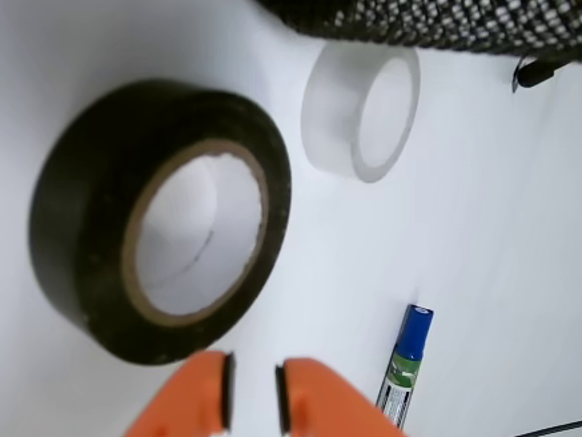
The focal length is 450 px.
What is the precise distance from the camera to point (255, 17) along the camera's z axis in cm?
11.8

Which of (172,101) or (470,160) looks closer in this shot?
(172,101)

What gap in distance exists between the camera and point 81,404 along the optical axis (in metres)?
0.107

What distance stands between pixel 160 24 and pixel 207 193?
40 millimetres

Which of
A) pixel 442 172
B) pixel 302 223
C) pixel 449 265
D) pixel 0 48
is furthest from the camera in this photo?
pixel 449 265

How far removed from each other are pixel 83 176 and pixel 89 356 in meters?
0.050

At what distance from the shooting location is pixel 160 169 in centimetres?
8.5

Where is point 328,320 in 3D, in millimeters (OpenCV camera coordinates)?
(18, 48, 210)

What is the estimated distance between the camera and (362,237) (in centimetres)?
21.5

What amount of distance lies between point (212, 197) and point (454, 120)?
0.194 meters

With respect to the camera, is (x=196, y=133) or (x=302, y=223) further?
(x=302, y=223)

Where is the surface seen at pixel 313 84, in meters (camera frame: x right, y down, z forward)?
(0.007, -0.040, 0.141)

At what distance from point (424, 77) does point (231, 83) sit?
127 millimetres

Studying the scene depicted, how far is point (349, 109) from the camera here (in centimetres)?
13.6

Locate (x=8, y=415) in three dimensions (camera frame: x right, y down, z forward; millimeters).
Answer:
(-60, 42, 91)

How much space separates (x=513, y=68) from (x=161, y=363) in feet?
1.109

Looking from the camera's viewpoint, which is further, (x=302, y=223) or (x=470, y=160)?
(x=470, y=160)

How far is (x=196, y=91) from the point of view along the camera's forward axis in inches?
3.56

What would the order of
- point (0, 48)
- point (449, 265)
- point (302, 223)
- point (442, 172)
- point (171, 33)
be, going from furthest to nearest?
point (449, 265)
point (442, 172)
point (302, 223)
point (171, 33)
point (0, 48)

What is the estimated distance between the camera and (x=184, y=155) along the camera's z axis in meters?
0.089

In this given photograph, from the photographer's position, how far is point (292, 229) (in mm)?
160

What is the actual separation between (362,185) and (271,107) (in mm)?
76

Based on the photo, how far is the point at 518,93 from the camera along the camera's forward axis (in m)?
0.380
